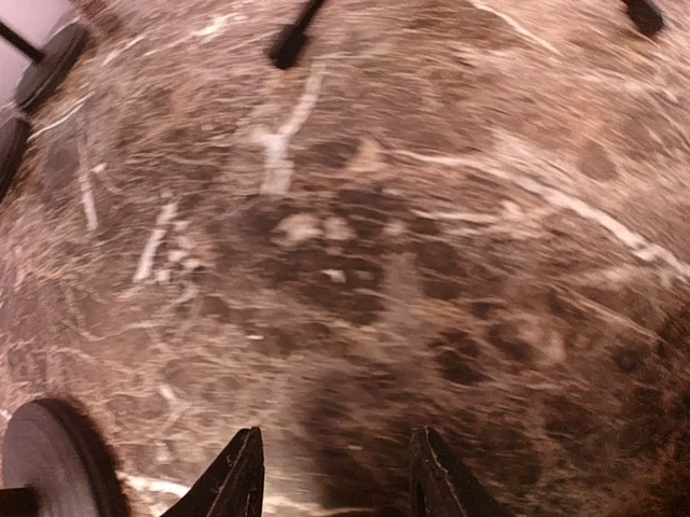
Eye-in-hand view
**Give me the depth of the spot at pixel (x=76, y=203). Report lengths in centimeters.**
about 18.3 cm

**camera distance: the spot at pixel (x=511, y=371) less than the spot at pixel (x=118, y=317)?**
yes

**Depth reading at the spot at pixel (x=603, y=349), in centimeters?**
about 9.0 cm

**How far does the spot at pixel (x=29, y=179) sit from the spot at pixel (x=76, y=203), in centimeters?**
about 10.0 cm

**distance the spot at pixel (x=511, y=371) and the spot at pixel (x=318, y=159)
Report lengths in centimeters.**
about 10.0 cm

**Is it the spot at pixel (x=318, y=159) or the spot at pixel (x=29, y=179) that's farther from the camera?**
the spot at pixel (x=29, y=179)

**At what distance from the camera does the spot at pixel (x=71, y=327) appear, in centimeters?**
about 15.6 cm

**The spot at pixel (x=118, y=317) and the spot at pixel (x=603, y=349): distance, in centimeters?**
about 18.9 cm

